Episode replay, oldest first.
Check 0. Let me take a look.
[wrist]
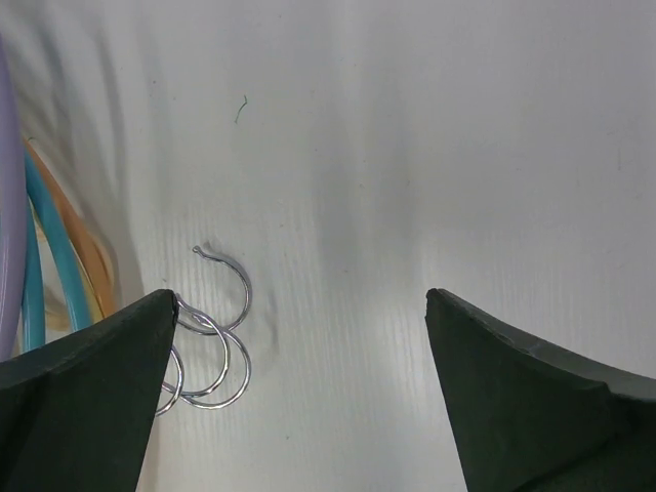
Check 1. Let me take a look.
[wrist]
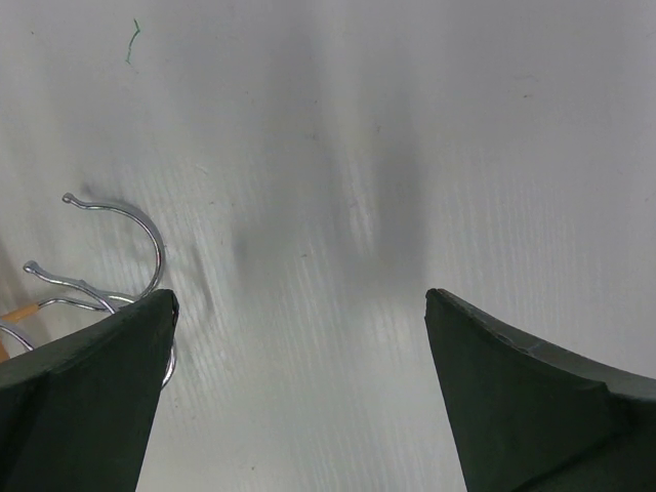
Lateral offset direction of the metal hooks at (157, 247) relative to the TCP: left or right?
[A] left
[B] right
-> A
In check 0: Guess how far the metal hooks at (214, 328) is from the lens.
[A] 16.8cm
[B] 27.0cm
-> B
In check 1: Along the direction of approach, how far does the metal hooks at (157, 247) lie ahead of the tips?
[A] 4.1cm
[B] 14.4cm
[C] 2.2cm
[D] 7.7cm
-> A
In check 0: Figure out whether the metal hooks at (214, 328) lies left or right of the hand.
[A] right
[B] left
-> B
